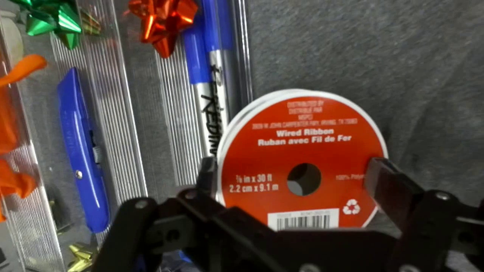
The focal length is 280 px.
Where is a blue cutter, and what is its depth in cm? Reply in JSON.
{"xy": [81, 151], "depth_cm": 22.2}
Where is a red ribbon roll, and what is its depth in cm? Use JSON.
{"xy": [264, 158], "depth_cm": 15.4}
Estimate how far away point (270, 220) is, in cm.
16.2
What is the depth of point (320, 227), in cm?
16.5
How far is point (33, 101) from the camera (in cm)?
22.3
